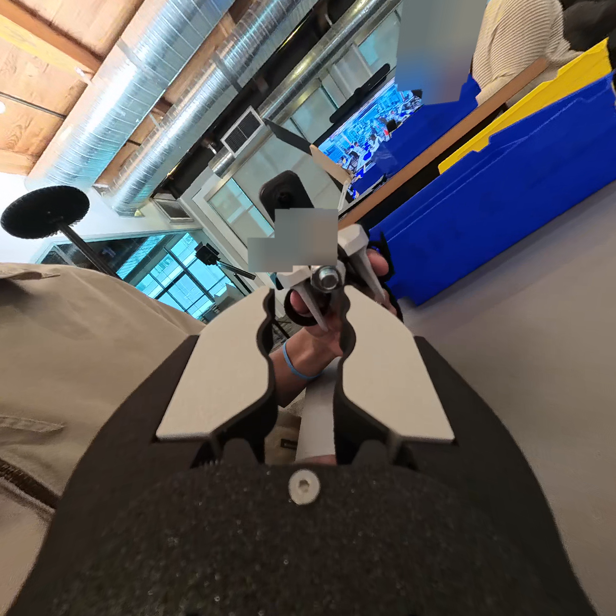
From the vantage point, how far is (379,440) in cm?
6.5

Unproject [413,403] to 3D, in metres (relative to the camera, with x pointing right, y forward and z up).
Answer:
(0.028, 0.069, -0.026)

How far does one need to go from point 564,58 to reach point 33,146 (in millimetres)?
4161

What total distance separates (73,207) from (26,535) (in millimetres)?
1900

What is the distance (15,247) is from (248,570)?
3.523 meters

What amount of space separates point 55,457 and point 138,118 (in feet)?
11.231

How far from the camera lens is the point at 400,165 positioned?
82.8 cm

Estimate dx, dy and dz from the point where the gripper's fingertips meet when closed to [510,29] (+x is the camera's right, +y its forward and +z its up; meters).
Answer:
(0.707, 0.757, 0.963)

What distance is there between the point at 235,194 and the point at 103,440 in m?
5.494

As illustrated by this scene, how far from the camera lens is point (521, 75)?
604mm

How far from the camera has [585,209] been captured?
0.930ft

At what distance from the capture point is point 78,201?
146.2cm

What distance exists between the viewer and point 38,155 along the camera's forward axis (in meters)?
2.729

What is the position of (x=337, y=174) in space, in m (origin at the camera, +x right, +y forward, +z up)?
(0.143, 1.257, 0.648)

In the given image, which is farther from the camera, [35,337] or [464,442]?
[35,337]

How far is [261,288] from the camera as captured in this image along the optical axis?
0.120m

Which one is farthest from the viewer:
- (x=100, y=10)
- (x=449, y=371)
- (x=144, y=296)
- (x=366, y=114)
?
(x=366, y=114)

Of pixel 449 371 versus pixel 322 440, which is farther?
pixel 322 440

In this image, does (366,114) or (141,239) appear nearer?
(366,114)

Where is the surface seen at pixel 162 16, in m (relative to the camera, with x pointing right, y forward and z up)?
(-1.135, 2.021, 2.279)

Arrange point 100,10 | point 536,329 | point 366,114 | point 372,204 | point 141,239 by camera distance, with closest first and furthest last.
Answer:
point 536,329 < point 372,204 < point 100,10 < point 366,114 < point 141,239

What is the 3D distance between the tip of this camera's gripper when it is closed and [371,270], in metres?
0.058

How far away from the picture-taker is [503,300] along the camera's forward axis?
0.835 ft

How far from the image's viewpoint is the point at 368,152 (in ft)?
11.594

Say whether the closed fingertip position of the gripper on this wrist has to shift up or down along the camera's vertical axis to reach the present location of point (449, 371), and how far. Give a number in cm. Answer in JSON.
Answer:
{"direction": "down", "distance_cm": 2.9}

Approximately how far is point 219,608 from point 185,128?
390.9 cm

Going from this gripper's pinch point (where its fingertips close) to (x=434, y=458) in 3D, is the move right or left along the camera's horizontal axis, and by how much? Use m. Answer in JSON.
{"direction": "right", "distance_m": 0.029}
